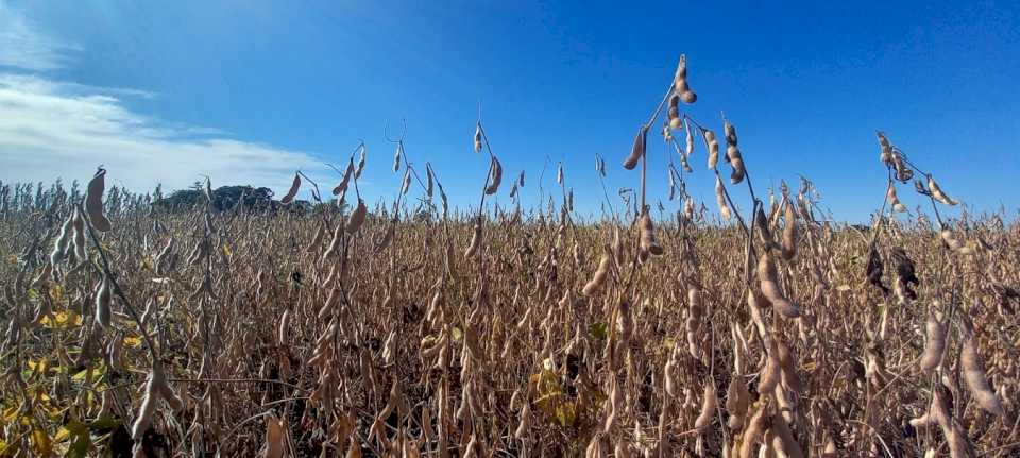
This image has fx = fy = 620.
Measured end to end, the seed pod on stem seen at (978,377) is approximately 5 cm.
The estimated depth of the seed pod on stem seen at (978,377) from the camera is 36 cm.
